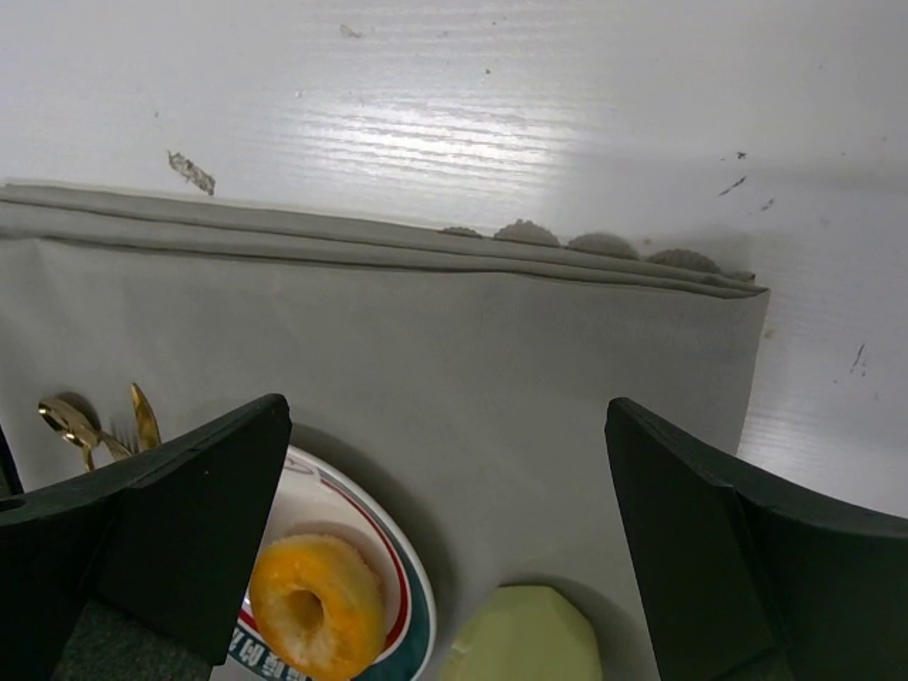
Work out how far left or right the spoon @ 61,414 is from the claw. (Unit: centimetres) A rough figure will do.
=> left by 26
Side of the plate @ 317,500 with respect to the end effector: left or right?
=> left
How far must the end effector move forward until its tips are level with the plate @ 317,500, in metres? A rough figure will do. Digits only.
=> 0.05
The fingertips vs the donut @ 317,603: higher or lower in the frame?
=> higher
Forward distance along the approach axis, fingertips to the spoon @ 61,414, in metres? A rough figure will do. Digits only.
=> 0.11
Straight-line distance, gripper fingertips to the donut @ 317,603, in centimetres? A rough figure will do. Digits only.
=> 24
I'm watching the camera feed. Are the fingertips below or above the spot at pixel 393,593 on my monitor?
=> above
